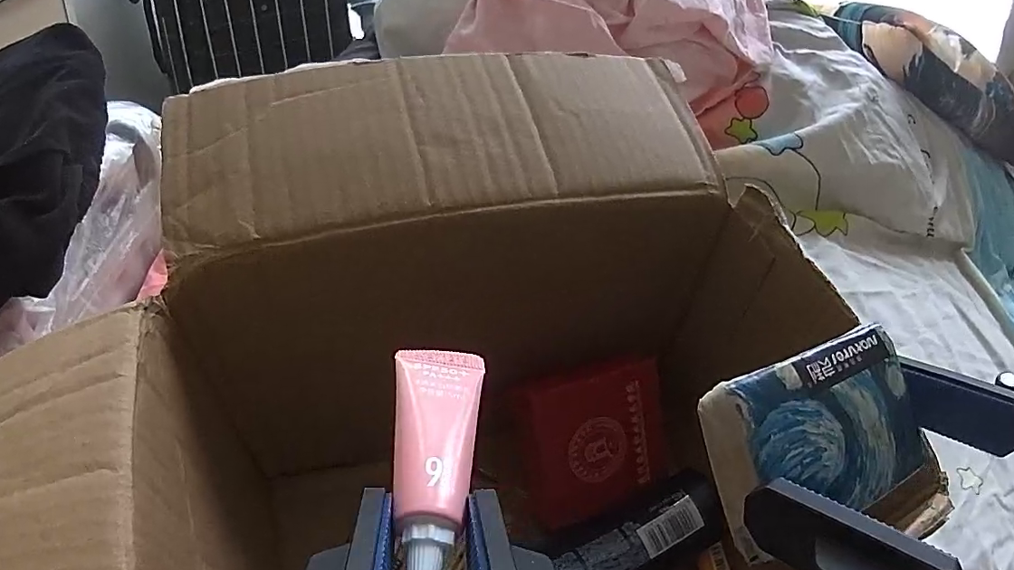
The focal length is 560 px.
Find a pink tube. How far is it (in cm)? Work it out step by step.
Pixel: (439, 384)
Edges: (393, 483), (468, 484)
Size in pixels = √((468 - 393)² + (484 - 483)²) = 75 px
Physical size ≈ 1.7 cm
Distance from the camera = focal length × physical size / size in pixels = 560 × 1.7 / 75 = 12.7 cm
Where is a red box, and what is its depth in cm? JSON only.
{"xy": [590, 425], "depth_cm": 24.8}
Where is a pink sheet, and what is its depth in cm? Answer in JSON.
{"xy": [685, 4], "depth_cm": 39.4}
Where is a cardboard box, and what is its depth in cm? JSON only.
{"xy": [157, 462], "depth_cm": 15.4}
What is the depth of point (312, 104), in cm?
19.8
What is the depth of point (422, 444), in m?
0.125
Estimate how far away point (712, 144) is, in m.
0.482
